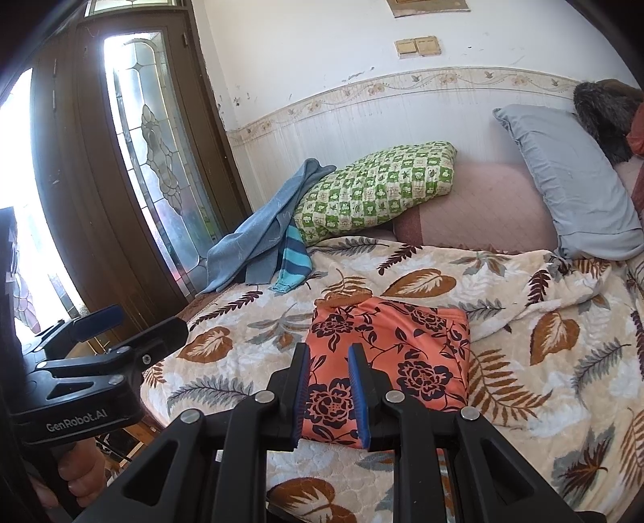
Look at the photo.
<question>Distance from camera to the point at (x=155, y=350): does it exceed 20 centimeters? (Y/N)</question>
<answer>N</answer>
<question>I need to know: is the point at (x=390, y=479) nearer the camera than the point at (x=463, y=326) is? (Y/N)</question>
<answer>Y</answer>
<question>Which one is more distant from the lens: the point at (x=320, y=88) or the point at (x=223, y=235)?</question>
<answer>point at (x=223, y=235)</answer>
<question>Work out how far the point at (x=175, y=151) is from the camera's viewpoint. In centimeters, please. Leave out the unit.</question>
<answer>89.0</answer>
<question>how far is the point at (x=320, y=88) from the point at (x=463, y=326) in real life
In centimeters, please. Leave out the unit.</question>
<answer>109.0</answer>
